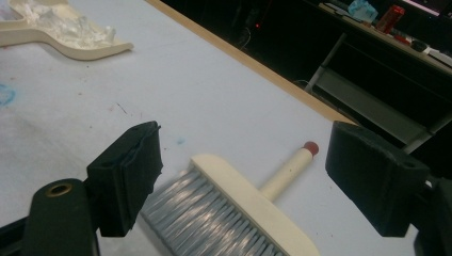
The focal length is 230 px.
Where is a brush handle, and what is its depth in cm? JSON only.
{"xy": [300, 160], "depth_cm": 29.3}
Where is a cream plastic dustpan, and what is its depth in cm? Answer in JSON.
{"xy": [19, 32], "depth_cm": 31.1}
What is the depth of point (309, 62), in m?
1.708
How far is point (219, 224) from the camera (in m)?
0.205
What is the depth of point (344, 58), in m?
1.511
